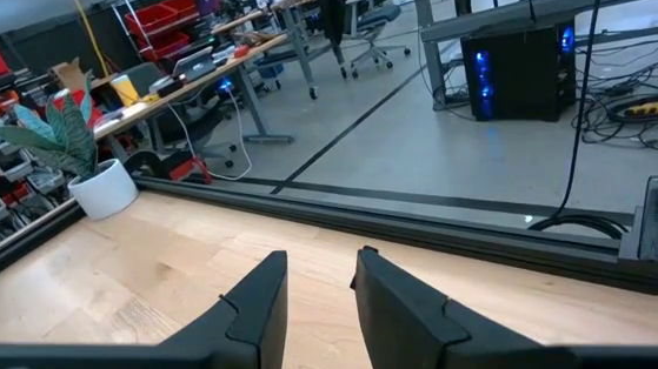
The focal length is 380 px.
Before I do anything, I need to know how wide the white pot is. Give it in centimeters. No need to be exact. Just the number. 9
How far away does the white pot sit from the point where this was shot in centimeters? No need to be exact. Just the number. 65
